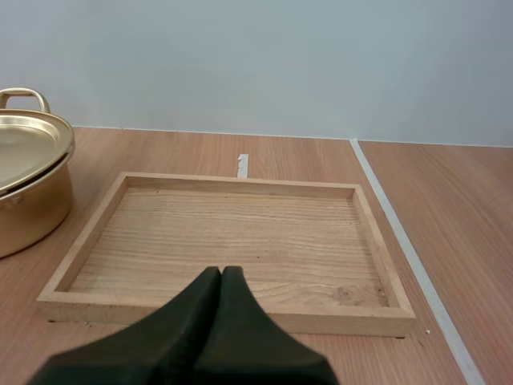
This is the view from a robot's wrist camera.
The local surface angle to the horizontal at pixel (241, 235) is 1 degree.
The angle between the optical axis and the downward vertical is 53 degrees.
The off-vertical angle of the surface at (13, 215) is 13 degrees.
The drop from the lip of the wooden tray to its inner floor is 16 mm.
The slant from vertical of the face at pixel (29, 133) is 85 degrees.
